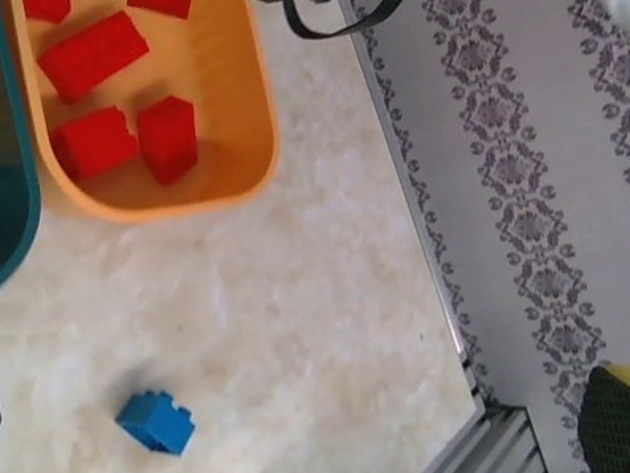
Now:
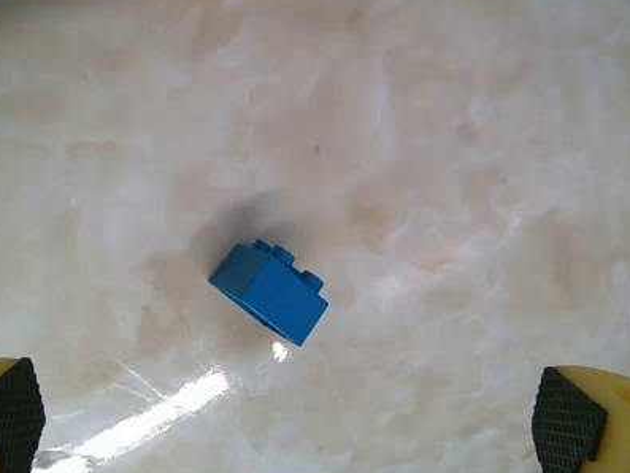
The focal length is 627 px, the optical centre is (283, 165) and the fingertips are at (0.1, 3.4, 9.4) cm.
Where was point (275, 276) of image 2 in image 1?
[163, 410]
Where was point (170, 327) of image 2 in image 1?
[90, 457]
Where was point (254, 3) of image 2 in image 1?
[139, 239]
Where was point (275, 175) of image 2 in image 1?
[155, 346]
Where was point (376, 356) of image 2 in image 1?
[225, 471]
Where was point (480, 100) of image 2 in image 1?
[279, 289]
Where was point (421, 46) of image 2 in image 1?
[240, 257]
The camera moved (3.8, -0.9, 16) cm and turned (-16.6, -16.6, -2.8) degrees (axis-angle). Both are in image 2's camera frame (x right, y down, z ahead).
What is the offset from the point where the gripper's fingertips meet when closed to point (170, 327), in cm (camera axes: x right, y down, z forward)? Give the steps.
In image 1: (90, 457)
Lens distortion: small
Corrected for the turn = (90, 457) rotated by (16.6, 16.6, 2.8) degrees = (278, 244)
Disparity in x = 278 - 170 = 108 px
Pixels from centre = 278 - 283 = -5 px
Depth = (focal length * move right - pixels from centre * move ahead) / disparity = (627 * 3.8 - (-5) * 16) / 108 = (2382.6 - (-80)) / 108 = 2462.6 / 108 = 22.8 cm
Right of the camera = (x - centre x) * depth / focal length = (170 - 283) * 22.8 / 627 = -4.1 cm
Down from the camera = (y - centre y) * depth / focal length = (327 - 165) * 22.8 / 627 = 5.9 cm
From the fingertips = (right, down, depth) - fingertips = (-4.1, 5.9, 22.8) - (0.1, 3.4, 9.4) = (-4.2, 2.5, 13.4) cm
Between the fingers? no
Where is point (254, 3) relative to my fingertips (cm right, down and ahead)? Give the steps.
In image 1: (139, 239)
Lens distortion: small
Corrected for the turn = (139, 239) rotated by (16.6, 16.6, 2.8) degrees = (325, 52)
Disparity in x = 325 - 254 = 71 px
Pixels from centre = 325 - 283 = 42 px
Depth = (focal length * move right - pixels from centre * move ahead) / disparity = (627 * 3.8 - 42 * 16) / 71 = (2382.6 - 672) / 71 = 1710.6 / 71 = 24.1 cm
Right of the camera = (x - centre x) * depth / focal length = (254 - 283) * 24.1 / 627 = -1.1 cm
Down from the camera = (y - centre y) * depth / focal length = (3 - 165) * 24.1 / 627 = -6.2 cm
From the fingertips = (right, down, depth) - fingertips = (-1.1, -6.2, 24.1) - (0.1, 3.4, 9.4) = (-1.2, -9.6, 14.7) cm
Between the fingers? no
